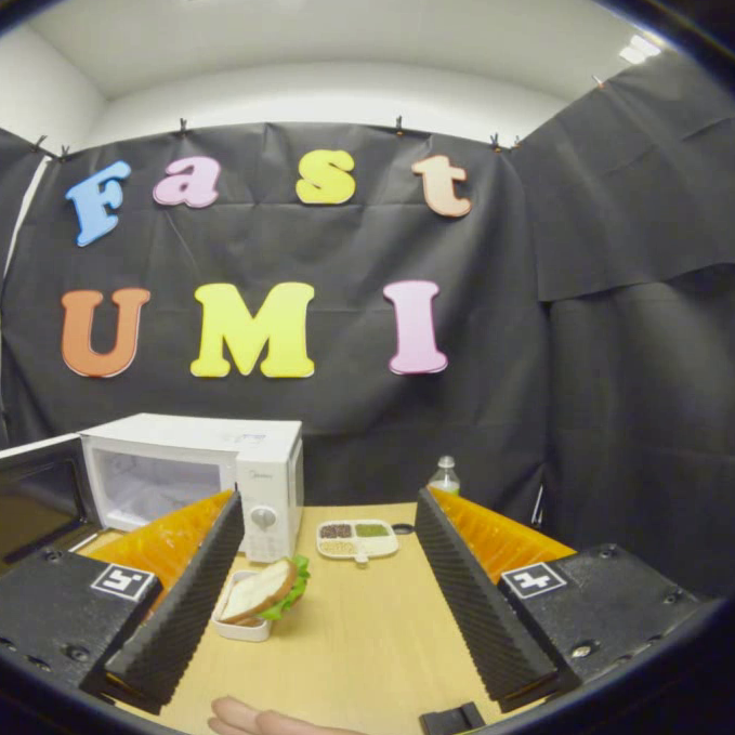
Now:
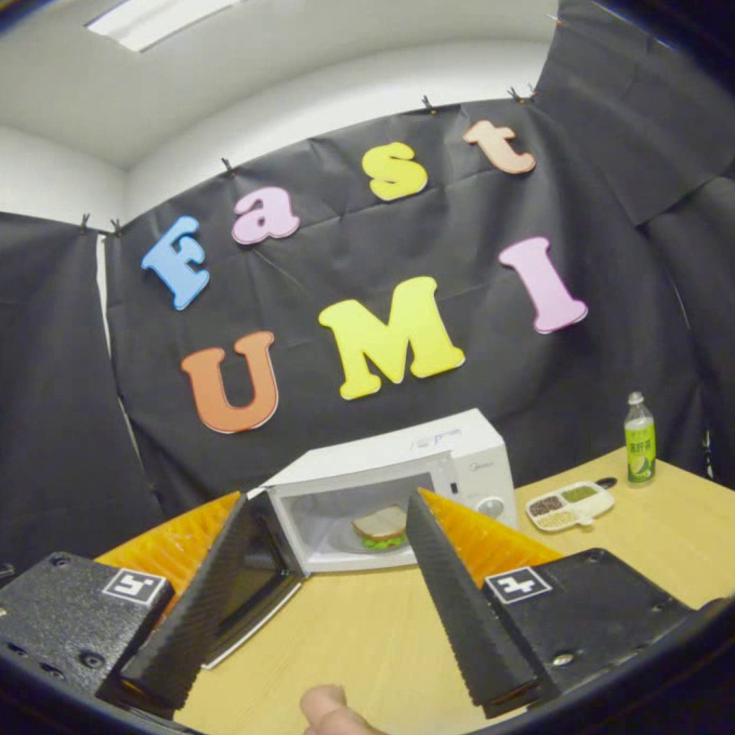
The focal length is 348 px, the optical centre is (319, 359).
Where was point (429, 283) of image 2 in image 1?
[307, 291]
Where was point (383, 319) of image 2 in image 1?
[252, 312]
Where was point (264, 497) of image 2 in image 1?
[77, 443]
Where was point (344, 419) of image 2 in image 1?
[185, 393]
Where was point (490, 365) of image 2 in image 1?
[334, 385]
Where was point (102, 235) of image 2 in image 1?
[48, 157]
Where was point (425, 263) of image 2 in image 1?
[313, 272]
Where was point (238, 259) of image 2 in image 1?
[148, 215]
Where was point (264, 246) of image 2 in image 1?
[176, 210]
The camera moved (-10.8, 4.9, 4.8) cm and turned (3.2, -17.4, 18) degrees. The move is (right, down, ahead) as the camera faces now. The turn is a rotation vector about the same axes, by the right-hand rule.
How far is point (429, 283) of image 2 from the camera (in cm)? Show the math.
Same point in image 1: (307, 291)
Lens distortion: too large to triangulate
Estimated depth ≈ 91.7 cm
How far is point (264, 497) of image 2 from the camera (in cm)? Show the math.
Same point in image 1: (77, 443)
Lens distortion: too large to triangulate
Estimated depth ≈ 57.0 cm
